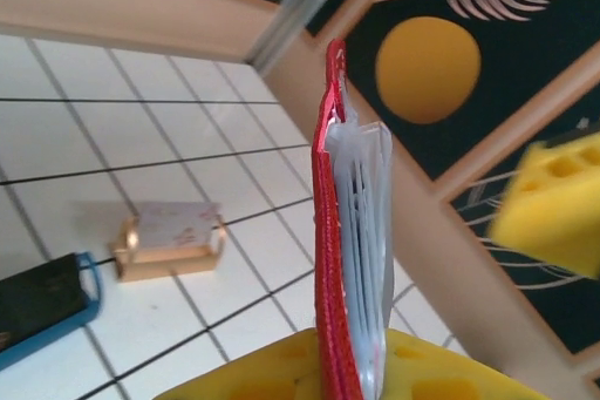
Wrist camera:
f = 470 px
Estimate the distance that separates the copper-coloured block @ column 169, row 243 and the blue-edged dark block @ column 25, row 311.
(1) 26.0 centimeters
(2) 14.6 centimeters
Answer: 2
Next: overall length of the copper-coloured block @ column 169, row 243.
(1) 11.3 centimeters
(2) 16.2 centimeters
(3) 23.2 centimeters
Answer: 1
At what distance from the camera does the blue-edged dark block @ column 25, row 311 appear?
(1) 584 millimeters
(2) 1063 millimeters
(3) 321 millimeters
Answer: 3
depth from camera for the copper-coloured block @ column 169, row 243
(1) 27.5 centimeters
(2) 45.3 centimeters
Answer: 2
